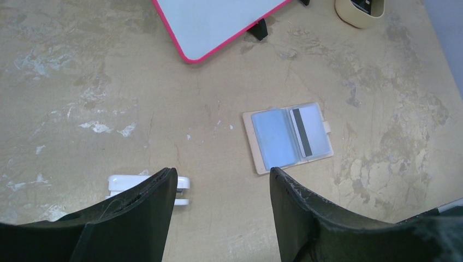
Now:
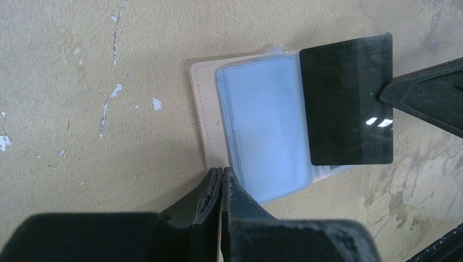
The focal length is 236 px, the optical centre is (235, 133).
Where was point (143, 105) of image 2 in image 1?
[227, 127]
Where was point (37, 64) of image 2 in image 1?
[198, 114]
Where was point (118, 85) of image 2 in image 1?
[219, 120]
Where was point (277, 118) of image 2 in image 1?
[276, 131]
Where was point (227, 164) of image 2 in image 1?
[257, 149]
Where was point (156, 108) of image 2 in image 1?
[231, 128]
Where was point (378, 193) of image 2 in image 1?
[342, 177]
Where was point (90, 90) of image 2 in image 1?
[211, 122]
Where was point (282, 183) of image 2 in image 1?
[282, 159]
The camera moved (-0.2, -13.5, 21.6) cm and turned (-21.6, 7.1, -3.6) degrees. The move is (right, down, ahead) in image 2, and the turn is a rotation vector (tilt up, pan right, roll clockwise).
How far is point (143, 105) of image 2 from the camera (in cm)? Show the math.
Match in image 1: (227, 127)
Lens distortion: small
With the camera's turn undone = (227, 127) rotated by (21.6, -7.1, 3.6) degrees = (199, 30)
Shift in y = 30 - 105 = -75 px
Pixels from centre = 30 - 133 = -103 px
Depth = (focal length * move down - pixels from centre * move ahead) / shift = (236 * (-13.5) - (-103) * 21.6) / (-75) = (-3186 - (-2224.8)) / (-75) = -961.2 / (-75) = 12.8 cm
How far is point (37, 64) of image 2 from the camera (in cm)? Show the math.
Match in image 1: (198, 114)
Lens distortion: small
With the camera's turn undone = (198, 114) rotated by (21.6, -7.1, 3.6) degrees = (165, 11)
Shift in x = 165 - 37 = 128 px
Pixels from centre = 165 - 235 = -70 px
Depth = (focal length * move right - pixels from centre * move ahead) / shift = (236 * (-0.2) - (-70) * 21.6) / 128 = (-47.2 - (-1512)) / 128 = 1464.8 / 128 = 11.4 cm
